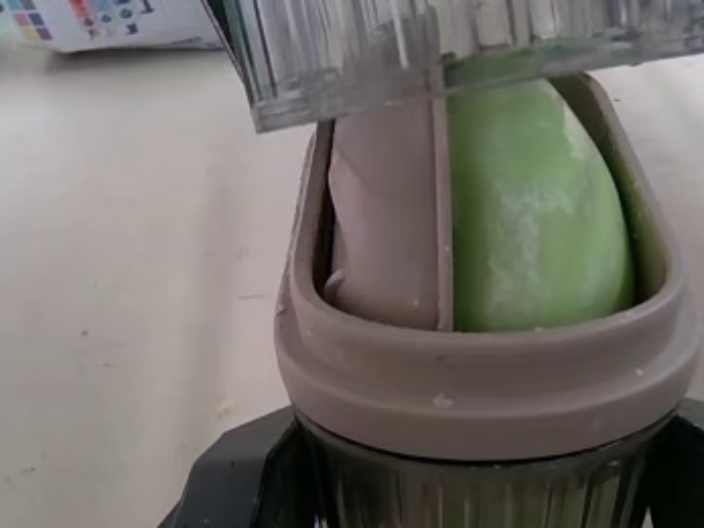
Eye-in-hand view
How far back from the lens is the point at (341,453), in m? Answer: 0.076 m
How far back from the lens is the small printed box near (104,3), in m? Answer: 0.391 m
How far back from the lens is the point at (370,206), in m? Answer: 0.076 m
